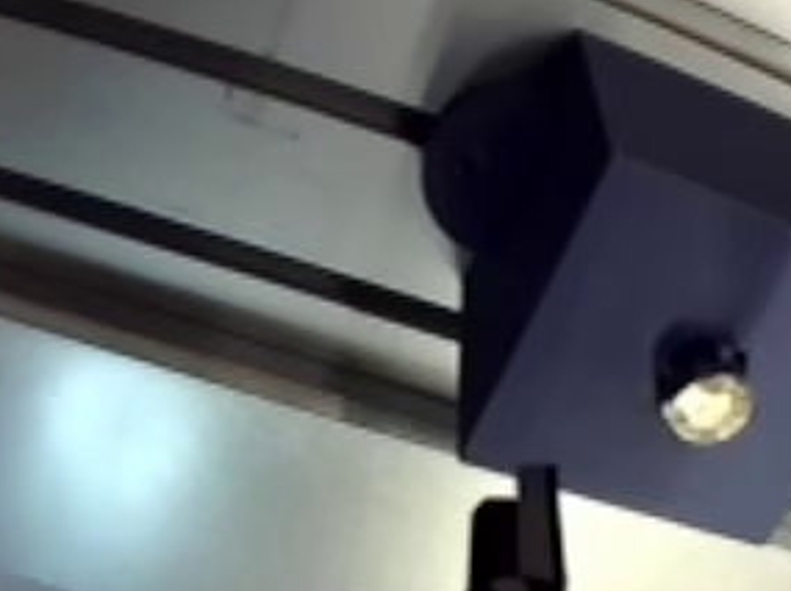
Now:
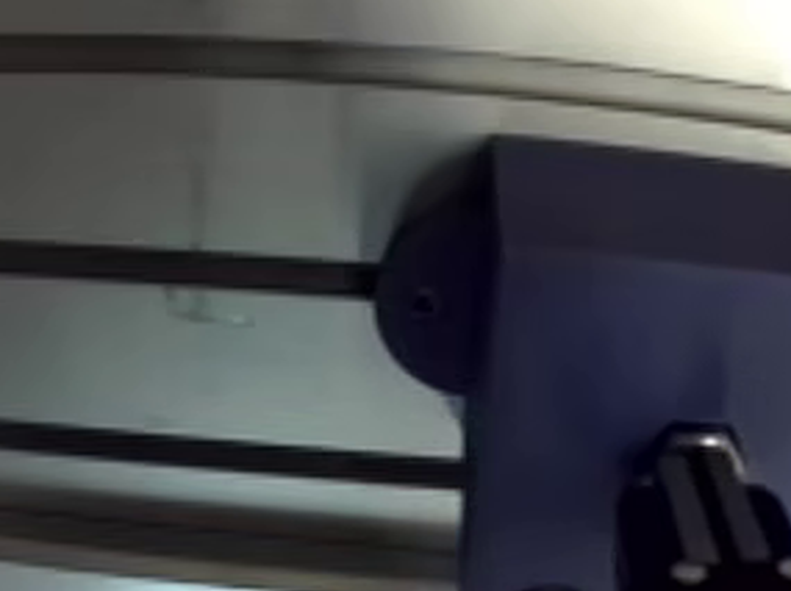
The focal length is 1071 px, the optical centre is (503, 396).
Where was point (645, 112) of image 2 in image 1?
[715, 49]
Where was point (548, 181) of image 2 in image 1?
[634, 94]
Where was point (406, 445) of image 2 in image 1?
[408, 284]
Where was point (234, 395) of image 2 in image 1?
[258, 200]
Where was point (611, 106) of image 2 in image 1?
[687, 35]
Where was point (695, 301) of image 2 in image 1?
[752, 242]
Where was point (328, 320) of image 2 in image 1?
[372, 155]
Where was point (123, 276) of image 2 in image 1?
[183, 63]
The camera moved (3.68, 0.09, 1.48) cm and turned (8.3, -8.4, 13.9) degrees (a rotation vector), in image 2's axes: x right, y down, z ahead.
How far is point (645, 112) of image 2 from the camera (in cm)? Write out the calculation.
Same point in image 1: (715, 49)
Lens distortion: too large to triangulate
Depth ≈ 22.5 cm
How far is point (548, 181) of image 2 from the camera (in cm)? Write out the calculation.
Same point in image 1: (634, 94)
Lens distortion: too large to triangulate
Depth ≈ 19.5 cm
